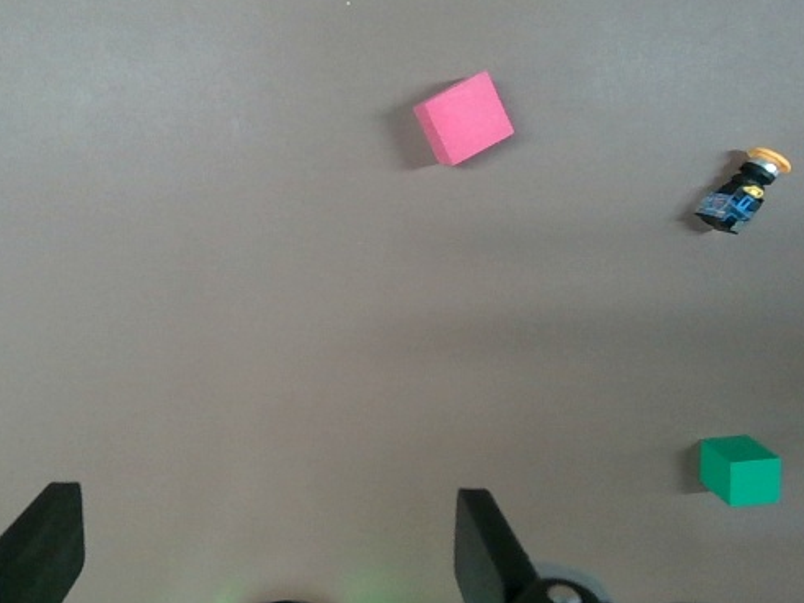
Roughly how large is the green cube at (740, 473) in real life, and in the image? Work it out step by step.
Physical size ≈ 7.0 cm
Edge pixels: (740, 436), (740, 505)
Size in the image = 505 - 436 = 69 px
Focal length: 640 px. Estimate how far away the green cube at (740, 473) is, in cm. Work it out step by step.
Depth = focal length × physical size / size in the image = 640 × 7.0 / 69 = 64.9 cm
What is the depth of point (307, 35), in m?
0.585
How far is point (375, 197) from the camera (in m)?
0.616
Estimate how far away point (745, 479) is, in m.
0.620
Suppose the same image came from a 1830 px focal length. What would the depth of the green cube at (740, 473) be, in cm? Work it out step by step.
Depth = focal length × physical size / size in the image = 1830 × 7.0 / 69 = 185.7 cm
